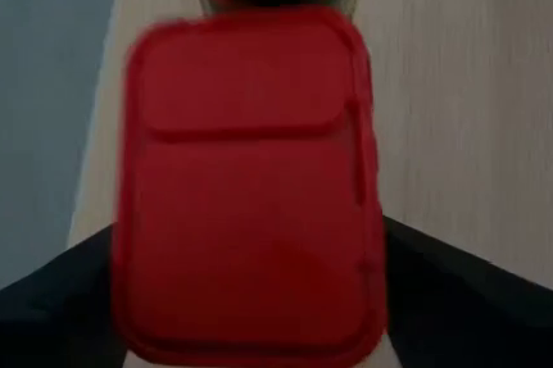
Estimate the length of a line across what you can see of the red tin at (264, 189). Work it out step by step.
Actual size ≈ 4.0 cm
Edge pixels: (121, 189), (375, 189)
Size in the image = 375 - 121 = 254 px
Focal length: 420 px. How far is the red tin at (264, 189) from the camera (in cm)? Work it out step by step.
Depth = focal length × actual size / size in the image = 420 × 4.0 / 254 = 6.6 cm
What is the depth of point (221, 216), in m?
0.063
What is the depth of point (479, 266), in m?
0.074
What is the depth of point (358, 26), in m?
0.150
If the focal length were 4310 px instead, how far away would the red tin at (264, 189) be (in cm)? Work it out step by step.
Depth = focal length × actual size / size in the image = 4310 × 4.0 / 254 = 67.9 cm
